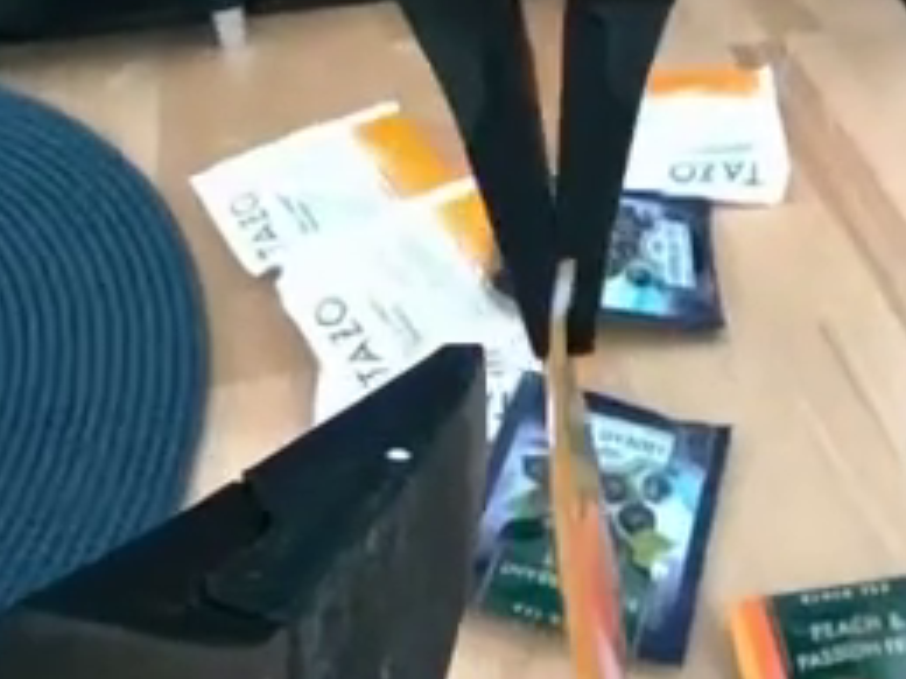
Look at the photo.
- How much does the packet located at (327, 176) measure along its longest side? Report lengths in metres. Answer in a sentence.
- The maximum extent of the packet located at (327, 176) is roughly 0.079 m.
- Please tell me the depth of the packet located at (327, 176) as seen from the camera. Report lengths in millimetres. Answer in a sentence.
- Seen from the camera, the packet located at (327, 176) lies at a depth of 409 mm.
